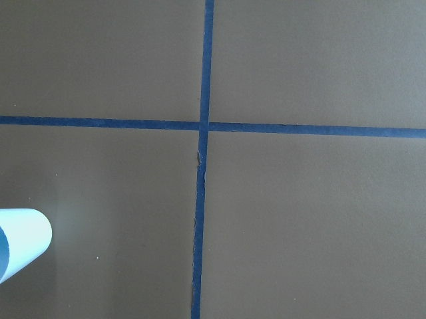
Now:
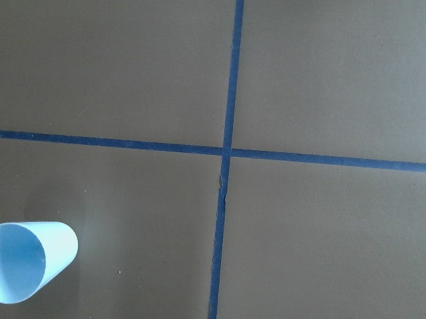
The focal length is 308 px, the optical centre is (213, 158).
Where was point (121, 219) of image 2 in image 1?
[96, 203]
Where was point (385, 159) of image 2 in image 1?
[373, 126]
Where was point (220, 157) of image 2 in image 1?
[197, 132]
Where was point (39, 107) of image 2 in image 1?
[2, 88]
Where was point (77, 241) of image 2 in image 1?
[51, 228]
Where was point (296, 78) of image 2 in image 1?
[275, 43]
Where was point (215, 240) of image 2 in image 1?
[195, 220]
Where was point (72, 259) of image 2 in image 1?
[47, 246]
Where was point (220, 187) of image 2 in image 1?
[198, 164]
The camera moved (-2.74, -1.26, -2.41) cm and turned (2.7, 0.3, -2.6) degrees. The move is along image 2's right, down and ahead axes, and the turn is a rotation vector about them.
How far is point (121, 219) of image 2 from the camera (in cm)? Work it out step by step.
Same point in image 1: (96, 203)
Lens distortion: small
Corrected for the turn = (96, 203) rotated by (-2.7, -0.3, 2.6) degrees = (91, 213)
Parallax in x = 91 − 121 = -30 px
Pixels from centre = 91 − 213 = -122 px
Depth = (focal length × move right − pixels from centre × move ahead) ÷ parallax = (308 × (-2.74) − (-122) × (-2.41)) ÷ (-30) = (-843.92 − 294.02) ÷ (-30) = -1137.94 ÷ (-30) = 37.9 cm
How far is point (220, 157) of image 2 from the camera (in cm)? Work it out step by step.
Same point in image 1: (197, 132)
Lens distortion: small
Corrected for the turn = (197, 132) rotated by (-2.7, -0.3, 2.6) degrees = (196, 146)
Parallax in x = 196 − 220 = -24 px
Pixels from centre = 196 − 213 = -17 px
Depth = (focal length × move right − pixels from centre × move ahead) ÷ parallax = (308 × (-2.74) − (-17) × (-2.41)) ÷ (-24) = (-843.92 − 40.97) ÷ (-24) = -884.89 ÷ (-24) = 36.9 cm
